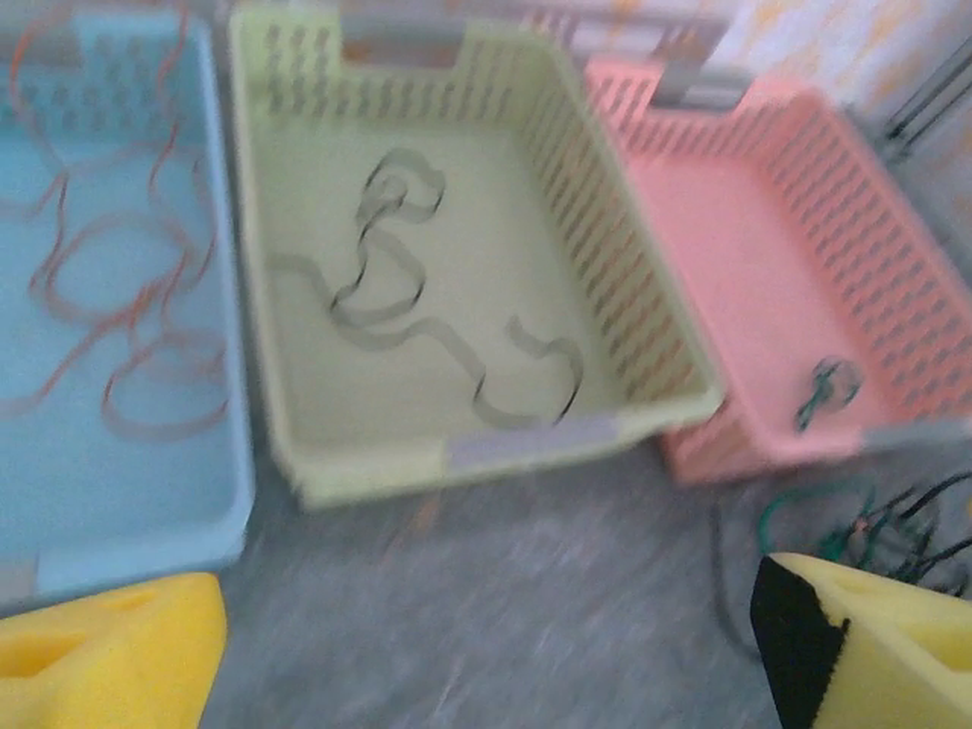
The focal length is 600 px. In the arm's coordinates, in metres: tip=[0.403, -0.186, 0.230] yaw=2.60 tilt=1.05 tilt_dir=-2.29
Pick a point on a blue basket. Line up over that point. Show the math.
Blue basket: pixel (154, 518)
Spot straight below the gripper: (355, 688)
Error right in the image ≈ -0.100 m
Error up in the image ≈ 0.066 m
Image right, in the arm's axes = (cos(yaw), sin(yaw)) = (cos(2.60), sin(2.60)) = (-0.857, 0.516)
Image up, in the arm's axes = (-sin(yaw), cos(yaw)) = (-0.516, -0.857)
Move = error right · image right + error up · image up = -0.100 · (-0.857, 0.516) + 0.066 · (-0.516, -0.857) = (0.052, -0.108) m
Target = tip + move = (0.403, -0.186) + (0.052, -0.108) = (0.455, -0.294) m
Distance to move = √(0.052² + (-0.108)²) = 0.120 m
Lined up already (within 0.02 m)? 0.120 ≥ 0.02, so no
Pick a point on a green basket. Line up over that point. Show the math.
Green basket: pixel (486, 441)
Spot straight below the gripper: (355, 688)
Error right in the image ≈ 0.035 m
Error up in the image ≈ 0.085 m
Image right, in the arm's axes = (cos(yaw), sin(yaw)) = (cos(2.60), sin(2.60)) = (-0.857, 0.516)
Image up, in the arm's axes = (-sin(yaw), cos(yaw)) = (-0.516, -0.857)
Move = error right · image right + error up · image up = 0.035 · (-0.857, 0.516) + 0.085 · (-0.516, -0.857) = (-0.074, -0.055) m
Target = tip + move = (0.403, -0.186) + (-0.074, -0.055) = (0.329, -0.241) m
Distance to move = √((-0.074)² + (-0.055)²) = 0.092 m
Lined up already (within 0.02 m)? 0.092 ≥ 0.02, so no
